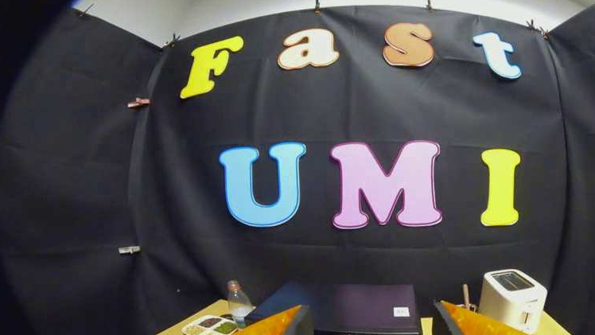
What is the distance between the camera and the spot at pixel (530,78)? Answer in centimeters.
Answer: 62.2
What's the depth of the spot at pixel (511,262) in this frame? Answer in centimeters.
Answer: 58.1
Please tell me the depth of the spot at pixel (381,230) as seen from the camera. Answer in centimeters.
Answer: 73.4
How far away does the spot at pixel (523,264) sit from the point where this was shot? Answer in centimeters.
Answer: 56.4
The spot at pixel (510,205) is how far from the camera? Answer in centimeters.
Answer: 61.1
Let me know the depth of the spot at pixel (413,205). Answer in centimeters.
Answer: 70.8
